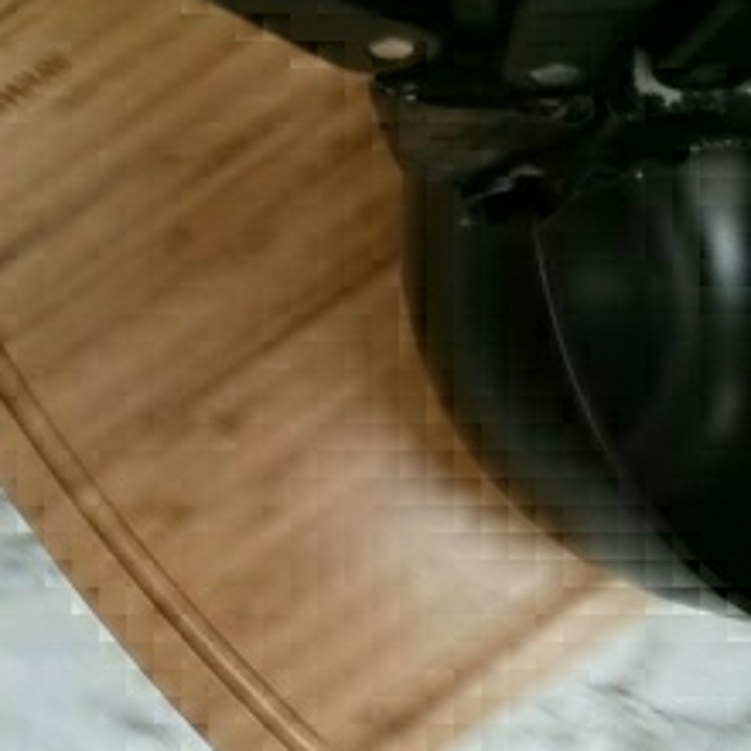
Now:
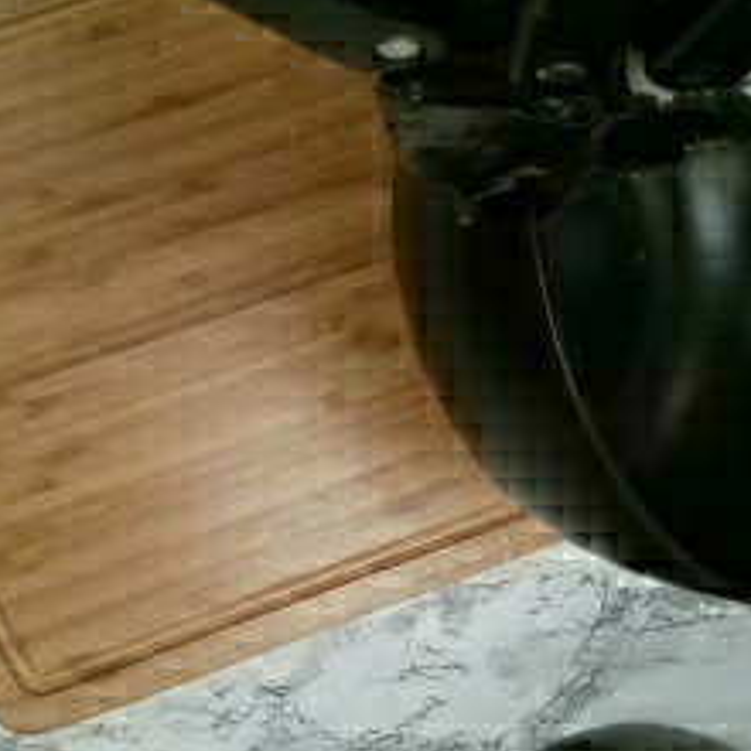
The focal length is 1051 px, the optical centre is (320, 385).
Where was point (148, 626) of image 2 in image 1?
[444, 650]
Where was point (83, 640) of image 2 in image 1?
[370, 689]
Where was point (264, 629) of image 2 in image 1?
[588, 614]
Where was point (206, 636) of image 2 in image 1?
[519, 642]
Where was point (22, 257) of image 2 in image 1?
[158, 247]
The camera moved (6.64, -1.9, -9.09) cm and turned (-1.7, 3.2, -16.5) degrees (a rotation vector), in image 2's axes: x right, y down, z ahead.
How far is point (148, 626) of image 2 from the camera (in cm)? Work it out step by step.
In image 1: (444, 650)
Lens distortion: small
With the camera's turn undone = (444, 650) rotated by (1.7, -3.2, 16.5) degrees = (310, 632)
Parallax in x = 310 - 148 = 162 px
Pixels from centre = 310 - 320 = -10 px
Depth = (focal length * move right - pixels from centre * move ahead) / parallax = (1051 * 6.64 - (-10) * (-9.09)) / 162 = (6978.64 - 90.9) / 162 = 6887.74 / 162 = 42.5 cm
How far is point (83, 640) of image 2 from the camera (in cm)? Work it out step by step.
In image 1: (370, 689)
Lens distortion: small
With the camera's turn undone = (370, 689) rotated by (1.7, -3.2, 16.5) degrees = (229, 650)
Parallax in x = 229 - 83 = 146 px
Pixels from centre = 229 - 320 = -91 px
Depth = (focal length * move right - pixels from centre * move ahead) / parallax = (1051 * 6.64 - (-91) * (-9.09)) / 146 = (6978.64 - 827.19) / 146 = 6151.45 / 146 = 42.1 cm
